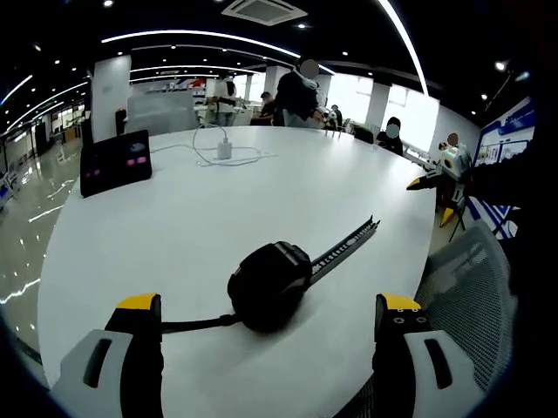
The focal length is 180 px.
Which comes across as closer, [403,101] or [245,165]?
[245,165]

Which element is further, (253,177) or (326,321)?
(253,177)

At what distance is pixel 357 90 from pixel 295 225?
5.935 meters

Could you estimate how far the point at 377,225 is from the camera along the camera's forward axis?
0.373 m

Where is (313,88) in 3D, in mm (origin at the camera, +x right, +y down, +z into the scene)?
(318, -1023, 1255)

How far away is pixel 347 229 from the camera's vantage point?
13.64 inches

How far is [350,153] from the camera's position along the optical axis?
935mm

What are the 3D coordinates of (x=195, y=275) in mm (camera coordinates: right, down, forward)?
(-103, 83, 215)

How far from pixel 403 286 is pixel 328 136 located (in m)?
1.340

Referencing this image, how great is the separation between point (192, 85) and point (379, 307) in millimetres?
7051

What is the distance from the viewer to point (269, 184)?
1.506 ft

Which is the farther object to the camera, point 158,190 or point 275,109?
point 275,109

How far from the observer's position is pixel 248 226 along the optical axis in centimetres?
31.2

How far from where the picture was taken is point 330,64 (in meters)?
4.264

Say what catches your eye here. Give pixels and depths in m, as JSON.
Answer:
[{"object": "black strap", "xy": [196, 325], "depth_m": 0.158}]

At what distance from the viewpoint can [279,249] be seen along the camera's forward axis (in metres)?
0.160

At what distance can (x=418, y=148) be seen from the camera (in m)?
3.547

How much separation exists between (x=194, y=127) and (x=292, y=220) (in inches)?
42.63
